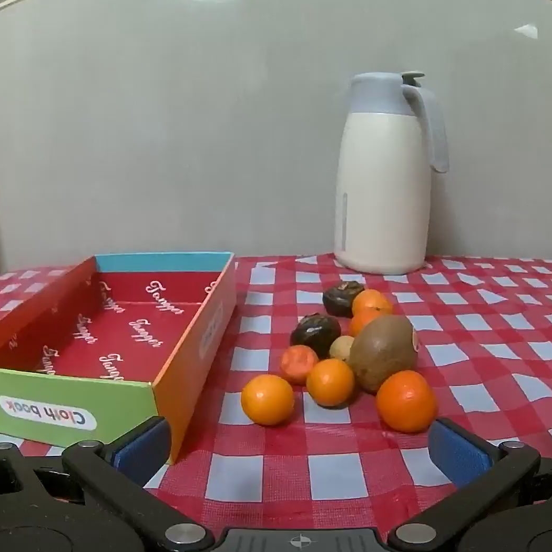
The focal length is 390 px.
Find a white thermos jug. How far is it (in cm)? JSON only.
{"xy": [383, 183], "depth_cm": 45.1}
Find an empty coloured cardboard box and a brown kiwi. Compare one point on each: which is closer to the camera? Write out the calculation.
Empty coloured cardboard box: pixel (102, 325), depth: about 35.9 cm
Brown kiwi: pixel (381, 351), depth: about 25.2 cm
Compare the depths: 25.2 < 35.9
Answer: brown kiwi
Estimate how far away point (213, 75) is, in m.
0.50
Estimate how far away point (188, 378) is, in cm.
23.8
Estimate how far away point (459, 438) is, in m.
0.11
